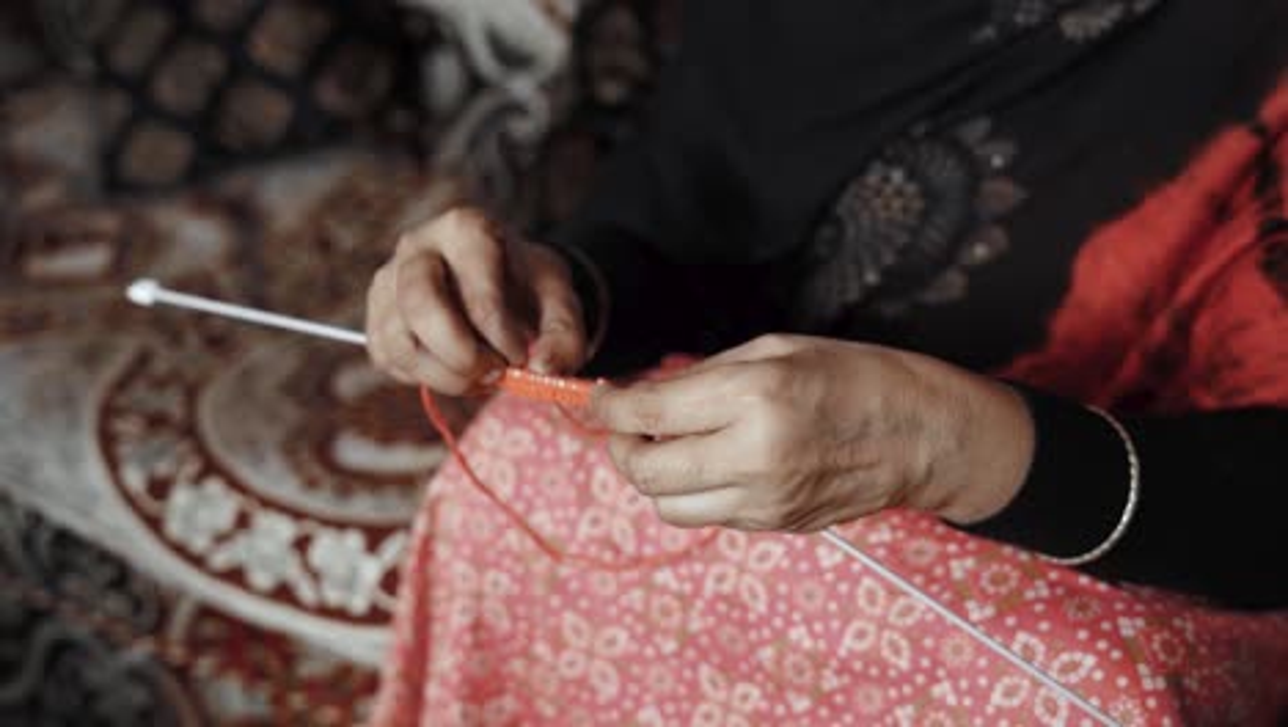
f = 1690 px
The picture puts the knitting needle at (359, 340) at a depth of 70cm.
